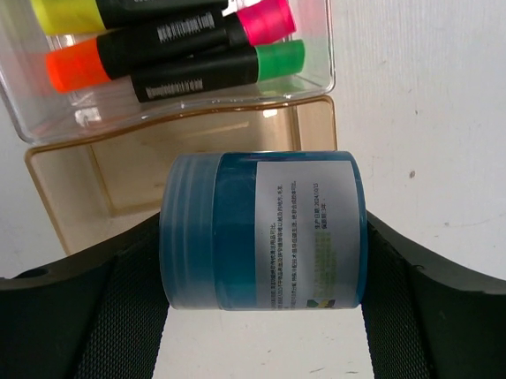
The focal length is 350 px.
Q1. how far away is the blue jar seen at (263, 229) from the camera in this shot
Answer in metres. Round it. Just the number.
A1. 0.11

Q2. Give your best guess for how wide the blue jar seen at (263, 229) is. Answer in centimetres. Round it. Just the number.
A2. 7

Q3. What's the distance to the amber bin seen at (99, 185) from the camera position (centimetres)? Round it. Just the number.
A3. 24

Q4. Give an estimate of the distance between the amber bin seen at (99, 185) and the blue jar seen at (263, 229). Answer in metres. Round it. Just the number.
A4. 0.18

